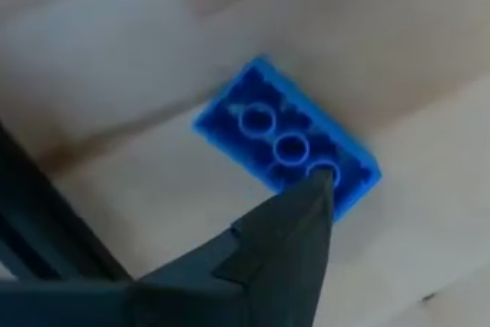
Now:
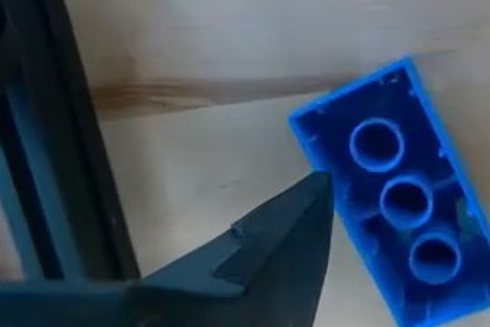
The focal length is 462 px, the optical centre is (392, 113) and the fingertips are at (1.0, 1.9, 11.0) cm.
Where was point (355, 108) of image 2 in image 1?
[233, 103]
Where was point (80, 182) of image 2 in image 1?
[59, 229]
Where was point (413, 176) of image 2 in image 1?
[289, 131]
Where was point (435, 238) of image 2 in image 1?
[318, 163]
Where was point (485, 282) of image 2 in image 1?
[361, 177]
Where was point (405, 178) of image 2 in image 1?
[284, 134]
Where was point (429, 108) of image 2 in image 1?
[283, 84]
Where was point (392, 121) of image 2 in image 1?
[261, 102]
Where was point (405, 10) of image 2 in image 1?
[247, 23]
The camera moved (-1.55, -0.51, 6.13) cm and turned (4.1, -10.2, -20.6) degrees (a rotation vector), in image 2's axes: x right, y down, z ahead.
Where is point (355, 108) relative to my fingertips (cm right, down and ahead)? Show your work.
Match in image 1: (233, 103)
Lens distortion: small
With the camera's turn undone = (233, 103) rotated by (-4.1, 10.2, 20.6) degrees = (326, 97)
Shift in x = 326 − 355 = -29 px
Pixels from centre = 326 − 392 = -66 px
Depth = (focal length × move right − pixels from centre × move ahead) ÷ shift = (462 × (-1.55) − (-66) × 6.13) ÷ (-29) = (-716.1 − (-404.58)) ÷ (-29) = -311.52 ÷ (-29) = 10.7 cm
Right of the camera = (x − centre x) × depth ÷ focal length = (355 − 392) × 10.7 ÷ 462 = -0.9 cm
Down from the camera = (y − centre y) × depth ÷ focal length = (108 − 113) × 10.7 ÷ 462 = -0.1 cm
From the fingertips = (right, down, depth) − fingertips = (-0.9, -0.1, 10.7) − (1.0, 1.9, 11.0) = (-1.9, -2.0, -0.3) cm
Between the fingers? no
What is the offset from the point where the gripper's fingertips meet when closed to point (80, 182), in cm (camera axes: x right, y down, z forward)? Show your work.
Match in image 1: (59, 229)
Lens distortion: small
With the camera's turn undone = (59, 229) rotated by (-4.1, 10.2, 20.6) degrees = (145, 150)
Shift in x = 145 − 80 = 65 px
Pixels from centre = 145 − 392 = -247 px
Depth = (focal length × move right − pixels from centre × move ahead) ÷ shift = (462 × (-1.55) − (-247) × 6.13) ÷ 65 = (-716.1 − (-1514.11)) ÷ 65 = 798.01 ÷ 65 = 12.3 cm
Right of the camera ≈ -8.5 cm
Down from the camera ≈ 1.8 cm
From the fingertips = (right, down, depth) − fingertips = (-8.5, 1.8, 12.3) − (1.0, 1.9, 11.0) = (-9.5, -0.1, 1.3) cm
Between the fingers? no
